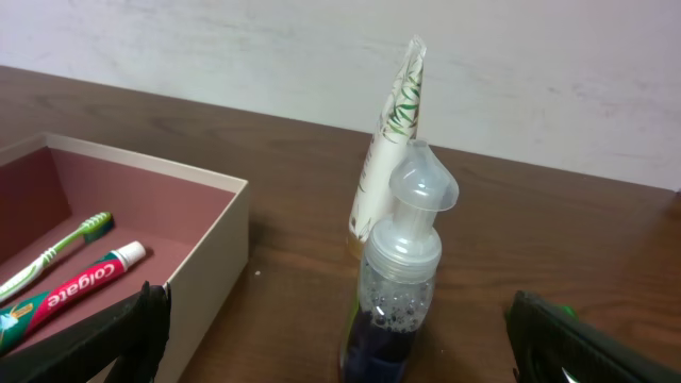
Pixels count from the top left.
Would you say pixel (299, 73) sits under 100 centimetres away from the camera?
Yes
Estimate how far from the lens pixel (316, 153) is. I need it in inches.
The depth is 20.2 inches.
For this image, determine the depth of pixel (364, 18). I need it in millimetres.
Its depth is about 491 millimetres.
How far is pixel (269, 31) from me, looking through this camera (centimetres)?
Its depth is about 51.9 centimetres.
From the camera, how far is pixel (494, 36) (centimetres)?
48.0 centimetres, roughly.
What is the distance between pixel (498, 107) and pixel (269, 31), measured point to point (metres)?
Around 0.370 metres, point to point.
